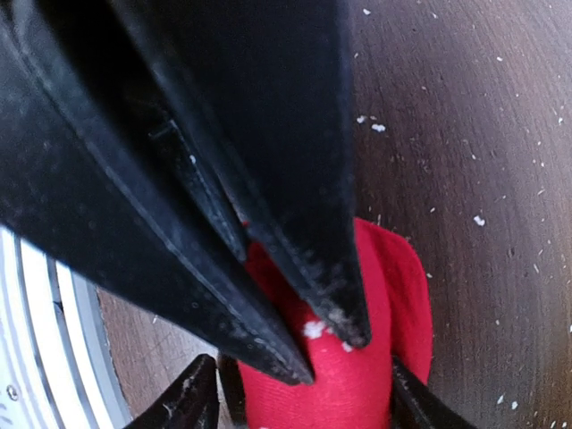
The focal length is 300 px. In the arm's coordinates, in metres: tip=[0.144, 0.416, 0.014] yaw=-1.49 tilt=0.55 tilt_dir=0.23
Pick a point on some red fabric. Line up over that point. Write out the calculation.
Red fabric: at (349, 397)
Where the gripper would land: (294, 375)
Error right in the picture ≈ 0.016 m
Error up in the picture ≈ 0.008 m (measured parallel to the ground, though from here the point appears below the landing spot)
Picture right, in the arm's axes = (cos(yaw), sin(yaw)) = (cos(-1.49), sin(-1.49)) = (0.081, -0.997)
Picture up, in the arm's axes = (-sin(yaw), cos(yaw)) = (0.997, 0.081)
Move = error right × picture right + error up × picture up = 0.016 × (0.081, -0.997) + 0.008 × (0.997, 0.081) = (0.009, -0.015) m
Goal = tip + move = (0.144, 0.416) + (0.009, -0.015) = (0.153, 0.401) m
Distance to move = √(0.009² + (-0.015)²) = 0.017 m
Lined up already (within 0.02 m)? 0.017 < 0.02, so yes
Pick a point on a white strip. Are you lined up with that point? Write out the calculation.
White strip: at (38, 290)
Where the gripper would land: (294, 375)
Error right in the picture ≈ -0.128 m
Error up in the picture ≈ 0.020 m
Picture right, in the arm's axes = (cos(yaw), sin(yaw)) = (cos(-1.49), sin(-1.49)) = (0.081, -0.997)
Picture up, in the arm's axes = (-sin(yaw), cos(yaw)) = (0.997, 0.081)
Move = error right × picture right + error up × picture up = -0.128 × (0.081, -0.997) + 0.020 × (0.997, 0.081) = (0.010, 0.129) m
Goal = tip + move = (0.144, 0.416) + (0.010, 0.129) = (0.154, 0.545) m
Distance to move = √(0.010² + 0.129²) = 0.129 m
Lined up (within 0.02 m)? 0.129 ≥ 0.02, so no
